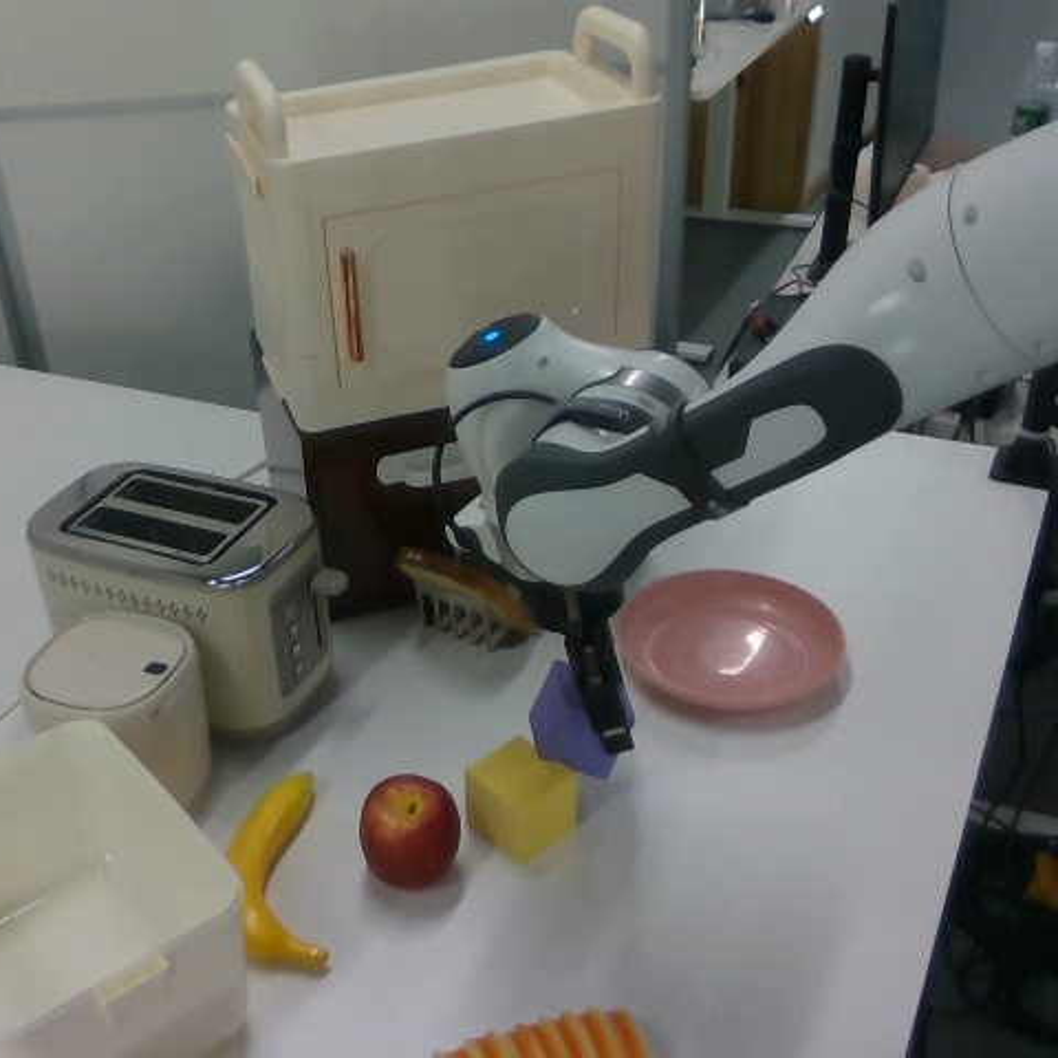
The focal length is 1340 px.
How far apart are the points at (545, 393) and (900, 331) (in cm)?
25.6
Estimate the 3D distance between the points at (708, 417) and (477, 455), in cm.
22.0
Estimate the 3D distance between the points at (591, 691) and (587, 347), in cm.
25.5
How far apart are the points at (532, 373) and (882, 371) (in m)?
0.248
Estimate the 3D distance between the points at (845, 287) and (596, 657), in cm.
37.7
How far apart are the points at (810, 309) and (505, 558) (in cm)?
32.4
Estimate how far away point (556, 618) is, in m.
0.974
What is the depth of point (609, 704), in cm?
97.6
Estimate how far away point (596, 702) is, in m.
0.978
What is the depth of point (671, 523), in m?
0.757
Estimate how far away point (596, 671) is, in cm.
97.2
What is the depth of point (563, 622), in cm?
97.3
